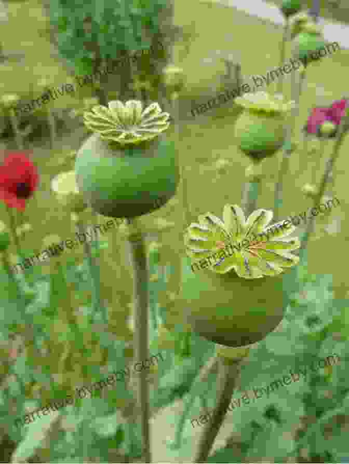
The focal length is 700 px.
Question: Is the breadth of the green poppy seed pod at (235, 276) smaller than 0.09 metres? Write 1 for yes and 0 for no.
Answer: 1

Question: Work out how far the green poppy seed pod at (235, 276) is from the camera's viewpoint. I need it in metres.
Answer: 0.244 metres

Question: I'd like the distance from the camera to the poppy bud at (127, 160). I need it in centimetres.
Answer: 27.4 centimetres

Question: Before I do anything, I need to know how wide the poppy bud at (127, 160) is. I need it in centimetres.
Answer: 4.0 centimetres

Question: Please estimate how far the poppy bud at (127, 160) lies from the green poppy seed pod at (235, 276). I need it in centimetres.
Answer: 6.6 centimetres

